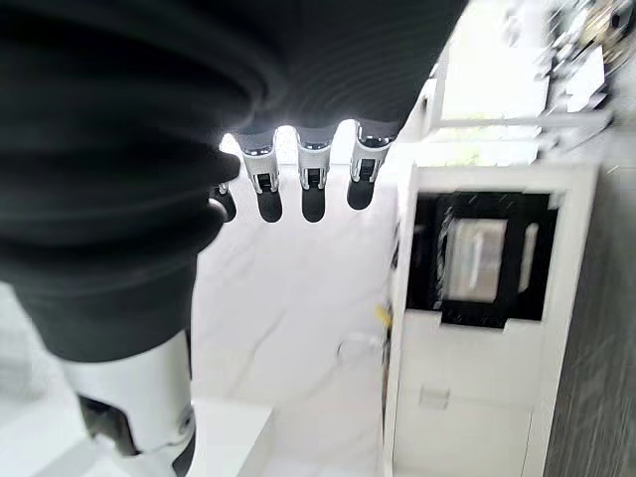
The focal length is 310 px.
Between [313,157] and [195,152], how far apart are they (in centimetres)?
9.6

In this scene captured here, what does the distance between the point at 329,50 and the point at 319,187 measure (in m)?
0.109

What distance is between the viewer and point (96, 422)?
0.217 ft

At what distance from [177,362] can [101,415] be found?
0.056 feet

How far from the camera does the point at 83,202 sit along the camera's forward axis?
4.9 cm

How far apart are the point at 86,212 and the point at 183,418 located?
0.052m

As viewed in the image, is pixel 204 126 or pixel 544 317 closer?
pixel 204 126

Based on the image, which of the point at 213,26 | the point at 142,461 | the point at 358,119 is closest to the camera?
the point at 213,26

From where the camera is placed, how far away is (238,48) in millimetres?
52

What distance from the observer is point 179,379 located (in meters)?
0.072

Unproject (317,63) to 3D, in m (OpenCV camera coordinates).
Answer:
(0.004, -0.043, 0.069)

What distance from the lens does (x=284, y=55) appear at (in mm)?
62

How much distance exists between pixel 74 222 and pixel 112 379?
3.2 centimetres

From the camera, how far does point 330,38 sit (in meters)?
0.063

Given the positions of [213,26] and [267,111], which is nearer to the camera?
[213,26]

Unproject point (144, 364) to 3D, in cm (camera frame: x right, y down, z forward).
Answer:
(-3.2, 2.2, 6.5)

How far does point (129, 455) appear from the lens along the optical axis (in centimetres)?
7.2

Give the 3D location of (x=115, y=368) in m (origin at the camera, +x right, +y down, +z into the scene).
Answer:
(-0.036, 0.022, 0.062)

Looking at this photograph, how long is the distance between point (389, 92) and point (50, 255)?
0.087 metres

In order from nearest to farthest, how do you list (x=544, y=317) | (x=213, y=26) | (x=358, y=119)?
1. (x=213, y=26)
2. (x=358, y=119)
3. (x=544, y=317)

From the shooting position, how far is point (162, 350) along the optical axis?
0.066 meters

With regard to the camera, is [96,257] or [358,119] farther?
[358,119]

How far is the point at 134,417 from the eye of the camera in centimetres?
6.7
